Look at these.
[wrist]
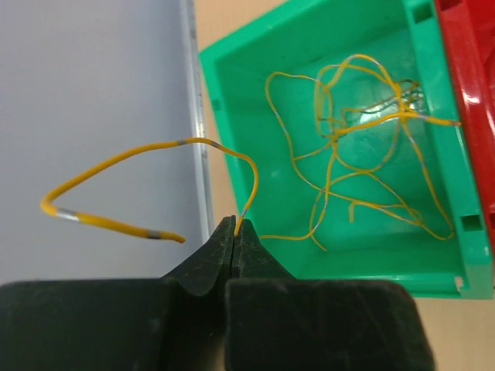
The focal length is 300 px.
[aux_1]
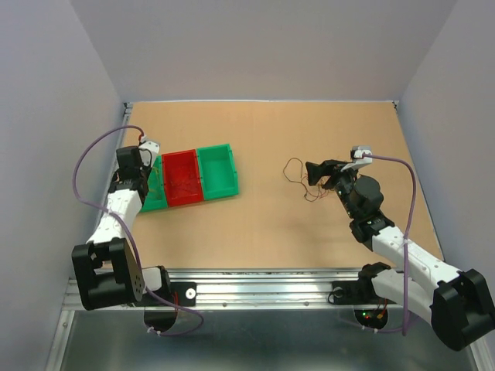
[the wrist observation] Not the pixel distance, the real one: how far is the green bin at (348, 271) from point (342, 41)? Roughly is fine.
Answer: It comes to 0.15 m.
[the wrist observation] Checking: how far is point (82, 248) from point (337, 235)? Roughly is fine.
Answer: Close to 0.20 m.
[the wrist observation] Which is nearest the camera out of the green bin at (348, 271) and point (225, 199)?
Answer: Closer: the green bin at (348, 271)
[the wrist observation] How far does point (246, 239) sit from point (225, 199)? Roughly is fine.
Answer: My estimate is 0.18 m.
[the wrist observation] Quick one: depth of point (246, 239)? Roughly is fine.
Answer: Maybe 0.11 m.
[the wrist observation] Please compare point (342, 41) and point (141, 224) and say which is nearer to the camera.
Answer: Point (342, 41) is closer.
